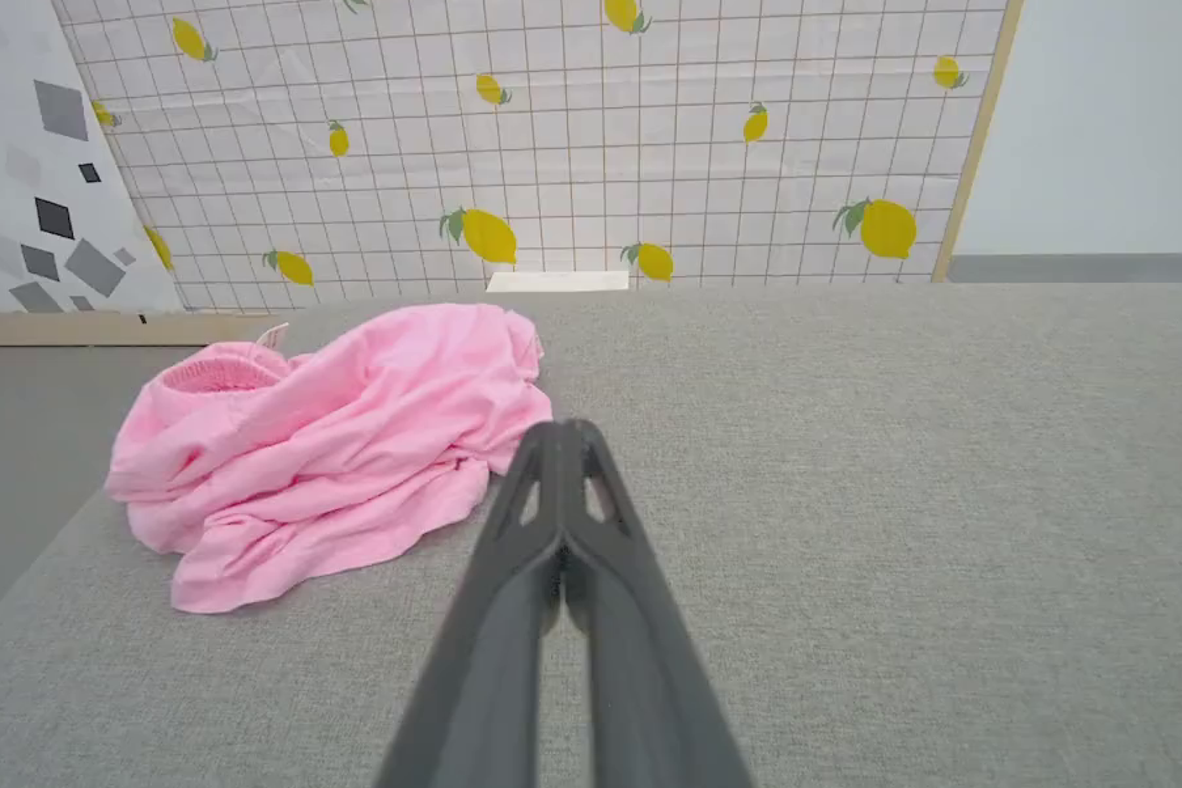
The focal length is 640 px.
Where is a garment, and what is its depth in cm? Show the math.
Pixel: (292, 462)
Edge pixels: (302, 356), (372, 561)
Apparent span = sqrt((372 - 302)**2 + (561 - 356)**2) = 217 px
Physical span ~ 9.5 cm
Depth = focal length * physical span / apparent span = 640 * 9.5 / 217 = 28.0 cm
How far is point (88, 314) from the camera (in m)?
1.137
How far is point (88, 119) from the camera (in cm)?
91.9
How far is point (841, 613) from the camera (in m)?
0.240
